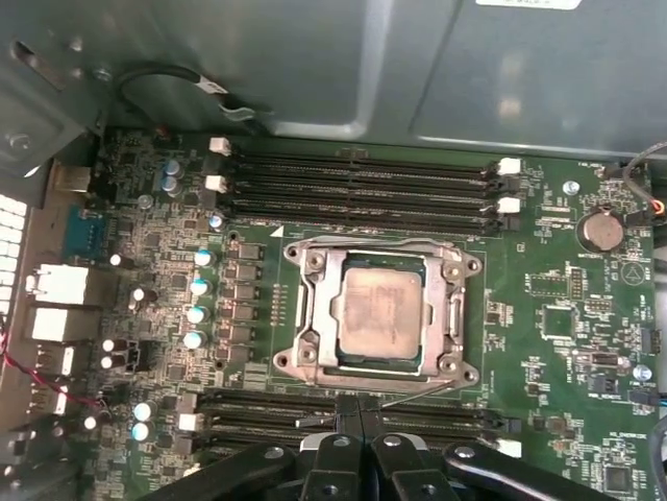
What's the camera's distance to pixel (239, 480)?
about 9.2 centimetres
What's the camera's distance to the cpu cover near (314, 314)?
about 20.6 centimetres
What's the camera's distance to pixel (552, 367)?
about 20.8 centimetres
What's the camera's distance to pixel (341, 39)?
about 15.1 centimetres
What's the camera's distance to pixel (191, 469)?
about 19.9 centimetres
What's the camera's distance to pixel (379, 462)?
about 10.3 centimetres
